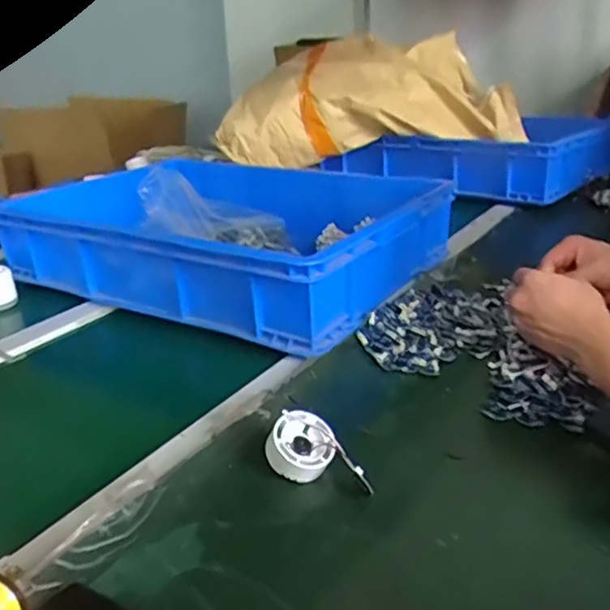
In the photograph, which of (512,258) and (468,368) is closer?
(468,368)

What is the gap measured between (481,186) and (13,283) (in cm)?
89.1

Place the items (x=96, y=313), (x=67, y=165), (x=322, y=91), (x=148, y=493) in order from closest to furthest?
(x=148, y=493) < (x=96, y=313) < (x=322, y=91) < (x=67, y=165)

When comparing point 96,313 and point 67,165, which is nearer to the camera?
point 96,313

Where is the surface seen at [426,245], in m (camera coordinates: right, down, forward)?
(0.177, -0.087, 0.912)

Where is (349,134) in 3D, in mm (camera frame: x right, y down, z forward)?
(97, -374, 1367)

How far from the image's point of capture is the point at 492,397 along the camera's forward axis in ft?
2.06

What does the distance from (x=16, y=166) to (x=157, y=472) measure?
93.77 inches

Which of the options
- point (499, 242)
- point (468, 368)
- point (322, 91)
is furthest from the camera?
point (322, 91)

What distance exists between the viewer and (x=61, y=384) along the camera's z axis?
1071mm

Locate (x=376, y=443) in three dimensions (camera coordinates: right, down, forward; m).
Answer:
(0.065, 0.124, 0.561)

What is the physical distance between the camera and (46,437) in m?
1.10

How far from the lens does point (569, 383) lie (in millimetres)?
614

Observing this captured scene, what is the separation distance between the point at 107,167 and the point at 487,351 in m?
2.07

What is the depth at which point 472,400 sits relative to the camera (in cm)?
63.1

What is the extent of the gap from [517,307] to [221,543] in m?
0.36

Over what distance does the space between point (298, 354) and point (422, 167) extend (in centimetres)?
78.5

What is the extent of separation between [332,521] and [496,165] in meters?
0.96

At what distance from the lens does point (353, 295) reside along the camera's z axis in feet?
2.47

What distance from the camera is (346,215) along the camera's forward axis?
1.01 metres

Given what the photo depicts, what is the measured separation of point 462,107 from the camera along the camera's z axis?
132.1 cm

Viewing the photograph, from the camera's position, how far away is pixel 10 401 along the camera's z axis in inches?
41.62

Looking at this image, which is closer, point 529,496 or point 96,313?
point 529,496
